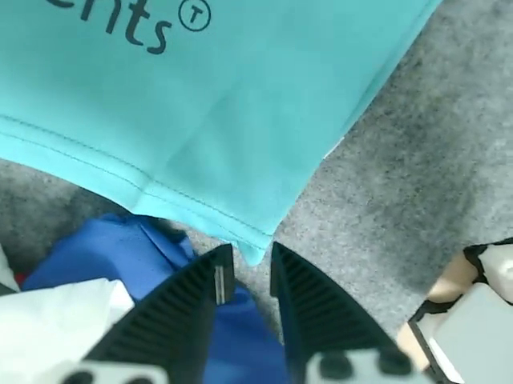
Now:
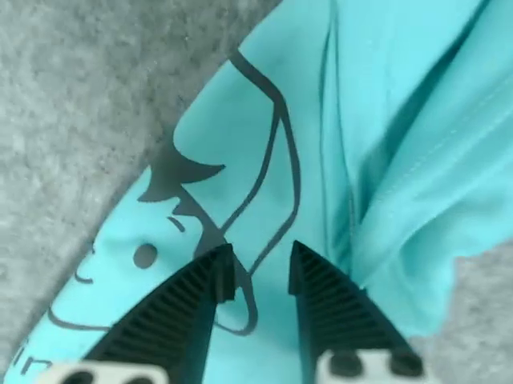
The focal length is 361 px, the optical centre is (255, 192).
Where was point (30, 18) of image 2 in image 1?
out of view
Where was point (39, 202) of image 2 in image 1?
out of view
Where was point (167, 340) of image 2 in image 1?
on the gripper
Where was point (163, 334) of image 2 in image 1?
on the gripper
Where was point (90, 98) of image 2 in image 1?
out of view
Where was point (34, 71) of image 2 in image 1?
out of view
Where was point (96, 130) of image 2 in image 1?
out of view
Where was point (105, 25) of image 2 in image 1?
out of view
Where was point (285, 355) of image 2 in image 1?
out of view
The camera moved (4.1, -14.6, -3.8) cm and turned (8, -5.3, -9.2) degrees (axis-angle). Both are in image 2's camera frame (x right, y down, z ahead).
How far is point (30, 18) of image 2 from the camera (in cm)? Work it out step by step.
Match in image 1: out of view, so can't triangulate
Estimated depth ≈ 12.8 cm
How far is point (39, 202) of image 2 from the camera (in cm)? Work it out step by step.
Match in image 1: out of view, so can't triangulate
Estimated depth ≈ 15.2 cm
